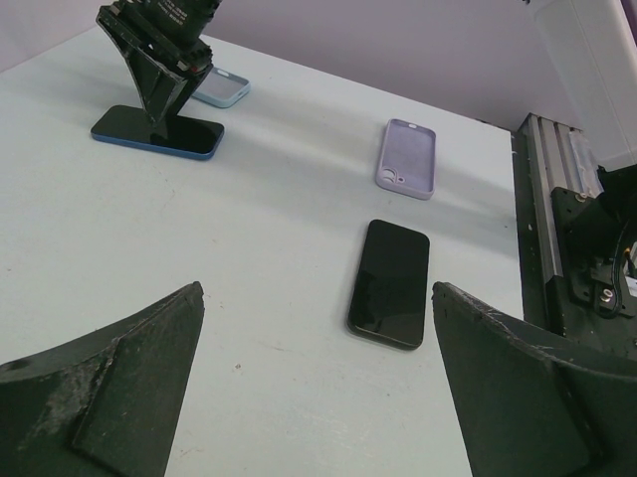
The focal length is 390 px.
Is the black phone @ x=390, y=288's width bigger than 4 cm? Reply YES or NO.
YES

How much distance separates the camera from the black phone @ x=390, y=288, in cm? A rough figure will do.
38 cm

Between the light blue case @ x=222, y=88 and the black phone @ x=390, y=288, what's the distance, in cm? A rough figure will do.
39 cm

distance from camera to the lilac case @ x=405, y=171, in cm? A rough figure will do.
51 cm

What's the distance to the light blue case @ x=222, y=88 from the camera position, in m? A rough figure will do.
0.57 m

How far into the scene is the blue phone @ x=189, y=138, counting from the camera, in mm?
475 mm

